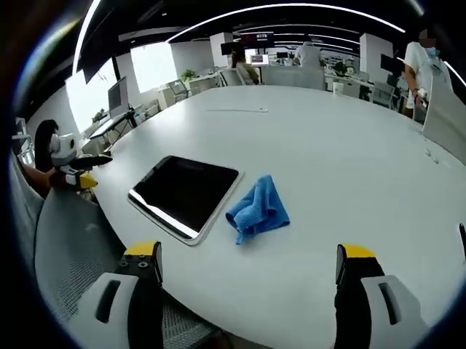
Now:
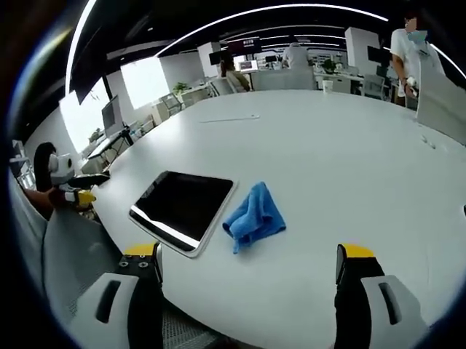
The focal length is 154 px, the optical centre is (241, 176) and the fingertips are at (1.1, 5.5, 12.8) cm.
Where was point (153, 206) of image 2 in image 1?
[152, 191]
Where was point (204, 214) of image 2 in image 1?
[205, 203]
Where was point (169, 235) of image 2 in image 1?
[165, 222]
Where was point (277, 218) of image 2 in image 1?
[281, 212]
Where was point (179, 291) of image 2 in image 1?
[177, 281]
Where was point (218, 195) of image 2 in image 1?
[222, 185]
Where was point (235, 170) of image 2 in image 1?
[240, 160]
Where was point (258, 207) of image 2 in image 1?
[264, 199]
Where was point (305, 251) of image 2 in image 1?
[307, 248]
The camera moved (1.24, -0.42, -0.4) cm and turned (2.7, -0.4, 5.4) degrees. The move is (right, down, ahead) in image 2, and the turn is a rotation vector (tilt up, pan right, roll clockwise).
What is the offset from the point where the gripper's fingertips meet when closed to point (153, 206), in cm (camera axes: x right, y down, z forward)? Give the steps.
Match in image 1: (152, 191)
Lens distortion: too large to triangulate
Depth by eye ≈ 28.2 cm
Right of the camera ≈ -18.4 cm
Down from the camera ≈ 6.3 cm
Offset = (right, down, depth) - fingertips = (-18.4, 6.3, 28.2) - (1.1, 5.5, 12.8) = (-19.5, 0.8, 15.4) cm
Is that point where the fingertips would close? no
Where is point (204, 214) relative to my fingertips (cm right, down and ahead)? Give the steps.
Match in image 1: (205, 203)
Lens distortion: small
Without the rotation = (205, 203) rotated by (-2.7, 0.4, -5.4) degrees = (209, 214)
Shift in x = 209 - 204 = 5 px, too small to triangulate
Depth by eye ≈ 24.1 cm
Right of the camera ≈ -5.9 cm
Down from the camera ≈ 6.3 cm
Offset = (right, down, depth) - fingertips = (-5.9, 6.3, 24.1) - (1.1, 5.5, 12.8) = (-7.0, 0.8, 11.3) cm
Is that point where the fingertips would close? no
